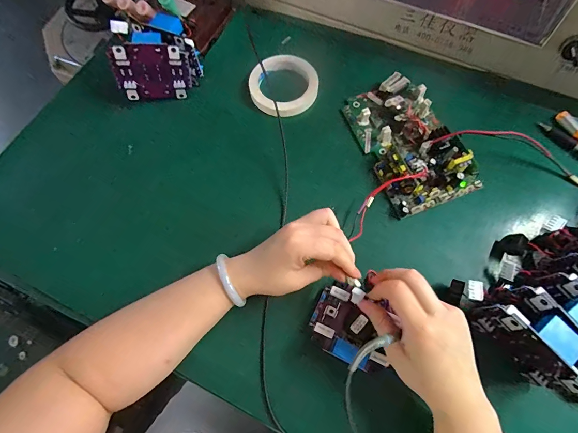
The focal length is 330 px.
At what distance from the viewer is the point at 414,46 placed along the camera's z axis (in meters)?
0.500

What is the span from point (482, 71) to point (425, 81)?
0.256 feet

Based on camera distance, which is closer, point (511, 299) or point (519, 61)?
point (511, 299)

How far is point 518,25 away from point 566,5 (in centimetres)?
4.8

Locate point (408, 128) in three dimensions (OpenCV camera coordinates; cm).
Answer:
(16.7, -12.3, 45.5)

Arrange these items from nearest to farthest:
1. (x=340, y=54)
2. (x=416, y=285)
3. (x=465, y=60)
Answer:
(x=416, y=285) < (x=465, y=60) < (x=340, y=54)

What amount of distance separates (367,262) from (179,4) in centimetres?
50.5

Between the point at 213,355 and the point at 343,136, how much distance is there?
33.4cm

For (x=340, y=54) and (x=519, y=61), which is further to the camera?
(x=340, y=54)

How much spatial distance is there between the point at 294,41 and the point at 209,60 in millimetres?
146

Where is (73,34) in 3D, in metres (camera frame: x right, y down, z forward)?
(-0.554, -0.469, 0.838)

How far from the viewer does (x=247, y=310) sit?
384mm

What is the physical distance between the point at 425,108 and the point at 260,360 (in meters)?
0.404

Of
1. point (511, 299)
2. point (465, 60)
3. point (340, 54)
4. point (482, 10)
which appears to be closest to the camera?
point (511, 299)

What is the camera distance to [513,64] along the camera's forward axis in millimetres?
455

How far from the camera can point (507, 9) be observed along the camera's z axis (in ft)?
1.370

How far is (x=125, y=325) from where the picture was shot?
0.343m

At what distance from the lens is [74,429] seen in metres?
0.290

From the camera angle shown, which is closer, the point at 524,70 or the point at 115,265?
the point at 524,70

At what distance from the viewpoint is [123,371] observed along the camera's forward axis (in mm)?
321

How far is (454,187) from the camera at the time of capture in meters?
0.425

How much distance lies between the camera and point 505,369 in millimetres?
362

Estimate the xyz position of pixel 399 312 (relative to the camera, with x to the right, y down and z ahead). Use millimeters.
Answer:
(100, 87, 294)
